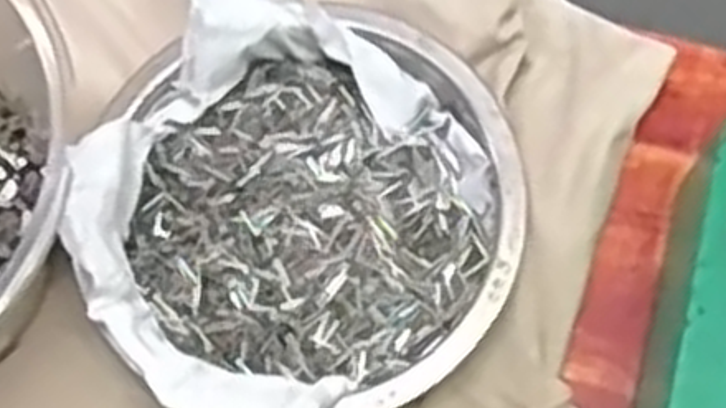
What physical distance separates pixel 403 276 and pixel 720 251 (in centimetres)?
9.0

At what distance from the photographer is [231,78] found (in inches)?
14.57

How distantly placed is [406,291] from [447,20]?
0.269ft

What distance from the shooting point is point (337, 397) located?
327mm

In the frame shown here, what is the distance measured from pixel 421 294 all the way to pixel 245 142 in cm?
7.0

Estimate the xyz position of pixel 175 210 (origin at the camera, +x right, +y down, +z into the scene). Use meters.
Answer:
(-0.055, 0.002, 0.366)

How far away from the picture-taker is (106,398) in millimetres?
348

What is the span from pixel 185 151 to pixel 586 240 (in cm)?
12.1

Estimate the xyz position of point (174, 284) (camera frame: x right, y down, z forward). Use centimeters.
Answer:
(-5.4, 2.3, 35.8)

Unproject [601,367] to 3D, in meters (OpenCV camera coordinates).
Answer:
(0.069, 0.048, 0.360)

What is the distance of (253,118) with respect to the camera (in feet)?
1.224

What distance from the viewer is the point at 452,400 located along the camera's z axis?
13.70 inches

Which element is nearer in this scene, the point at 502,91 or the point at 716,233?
the point at 716,233

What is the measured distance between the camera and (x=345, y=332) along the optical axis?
34.8 cm

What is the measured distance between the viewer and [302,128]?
0.371m

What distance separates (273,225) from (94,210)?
5.4 centimetres

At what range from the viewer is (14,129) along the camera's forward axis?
35.4 centimetres

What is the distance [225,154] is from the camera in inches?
14.55

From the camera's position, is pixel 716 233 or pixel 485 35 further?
pixel 485 35

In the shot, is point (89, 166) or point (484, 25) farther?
point (484, 25)

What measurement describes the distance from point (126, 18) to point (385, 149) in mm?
96
